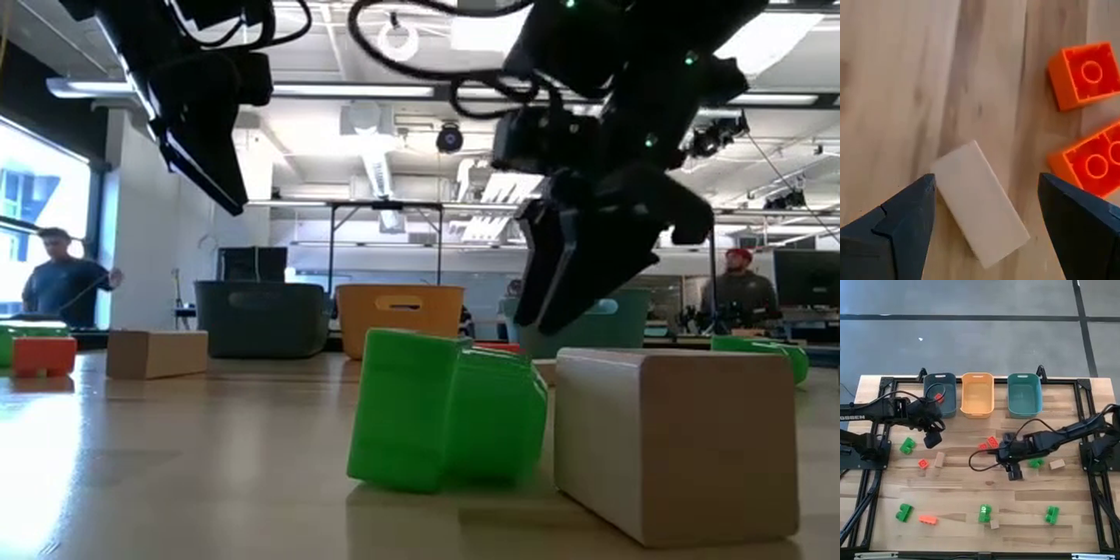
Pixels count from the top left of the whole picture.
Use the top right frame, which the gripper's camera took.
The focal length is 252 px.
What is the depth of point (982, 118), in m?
0.153
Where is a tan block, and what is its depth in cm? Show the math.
Location: (979, 204)
Endpoints: (949, 152), (1008, 254)
Size in the image = sqrt((1008 - 949)^2 + (254 - 152)^2) = 118 px
Physical size ≈ 6.2 cm
Distance = focal length * physical size / size in the image = 252 * 6.2 / 118 = 13.2 cm
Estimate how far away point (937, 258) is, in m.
0.138
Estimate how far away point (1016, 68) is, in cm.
16.2
